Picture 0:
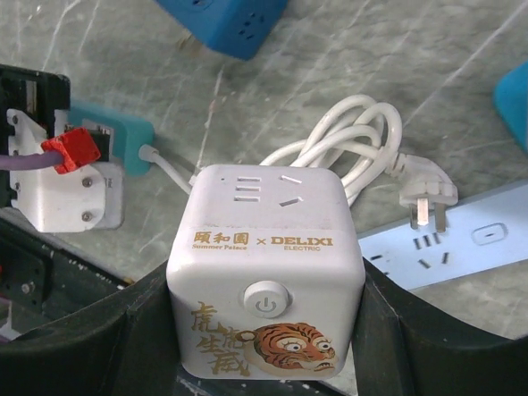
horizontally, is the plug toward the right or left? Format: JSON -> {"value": "right"}
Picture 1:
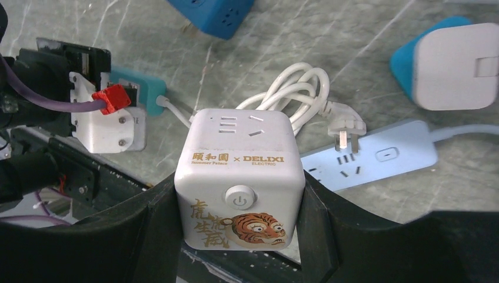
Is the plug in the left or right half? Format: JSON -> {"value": "right"}
